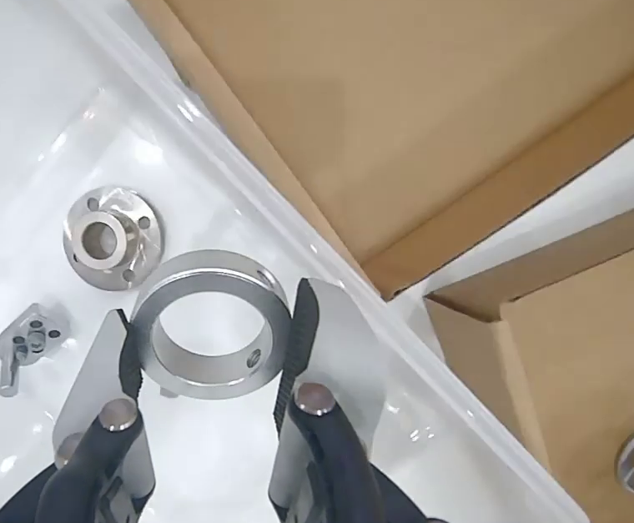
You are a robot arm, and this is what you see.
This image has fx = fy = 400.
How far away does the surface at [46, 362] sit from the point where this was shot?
Roughly 21.8 cm from the viewpoint.

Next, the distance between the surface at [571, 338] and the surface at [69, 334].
Around 28.7 cm.

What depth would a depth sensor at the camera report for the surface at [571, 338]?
It's 24.5 cm away.

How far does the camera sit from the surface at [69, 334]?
About 21.8 cm from the camera.

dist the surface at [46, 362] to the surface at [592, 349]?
Estimated: 31.8 cm.

